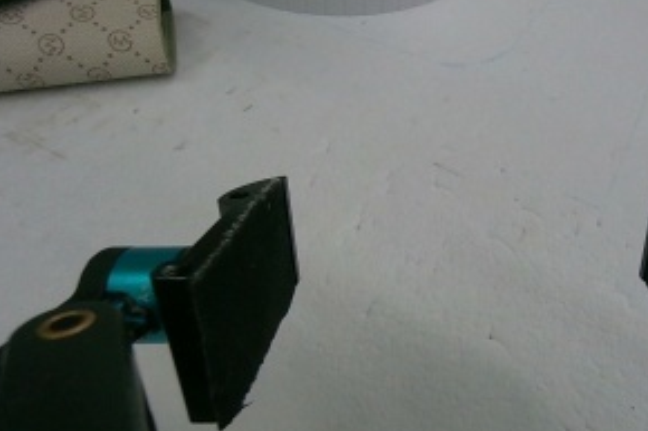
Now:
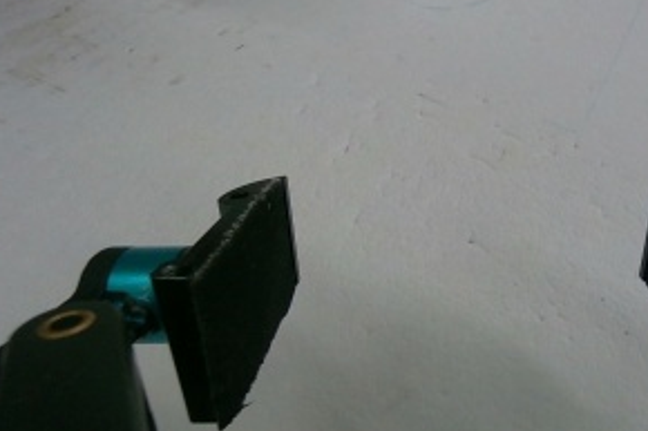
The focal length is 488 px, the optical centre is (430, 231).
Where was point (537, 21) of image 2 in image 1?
[554, 79]
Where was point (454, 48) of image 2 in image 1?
[470, 109]
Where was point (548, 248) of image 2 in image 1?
[573, 345]
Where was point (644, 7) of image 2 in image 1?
out of view
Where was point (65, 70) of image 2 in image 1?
[66, 134]
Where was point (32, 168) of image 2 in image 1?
[26, 248]
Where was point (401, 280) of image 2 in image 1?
[416, 383]
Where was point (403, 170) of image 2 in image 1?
[418, 252]
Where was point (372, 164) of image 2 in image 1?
[385, 244]
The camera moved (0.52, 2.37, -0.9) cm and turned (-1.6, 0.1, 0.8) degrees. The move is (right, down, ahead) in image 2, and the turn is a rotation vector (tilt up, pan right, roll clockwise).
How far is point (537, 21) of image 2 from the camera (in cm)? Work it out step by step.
Match in image 1: (554, 79)
Lens distortion: small
Corrected for the turn = (554, 79) rotated by (1.6, -0.1, -0.8) degrees = (552, 62)
Disparity in y = 62 − 21 = 41 px
Pixels from centre = 62 − 231 = -169 px
Depth = (focal length × move down − pixels from centre × move ahead) ÷ disparity = (488 × 2.37 − (-169) × (-0.9)) ÷ 41 = (1156.56 − 152.1) ÷ 41 = 1004.46 ÷ 41 = 24.5 cm
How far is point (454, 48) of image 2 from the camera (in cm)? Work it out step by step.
Match in image 1: (470, 109)
Lens distortion: small
Corrected for the turn = (470, 109) rotated by (1.6, -0.1, -0.8) degrees = (468, 94)
Disparity in y = 94 − 48 = 46 px
Pixels from centre = 94 − 231 = -137 px
Depth = (focal length × move down − pixels from centre × move ahead) ÷ disparity = (488 × 2.37 − (-137) × (-0.9)) ÷ 46 = (1156.56 − 123.3) ÷ 46 = 1033.26 ÷ 46 = 22.5 cm
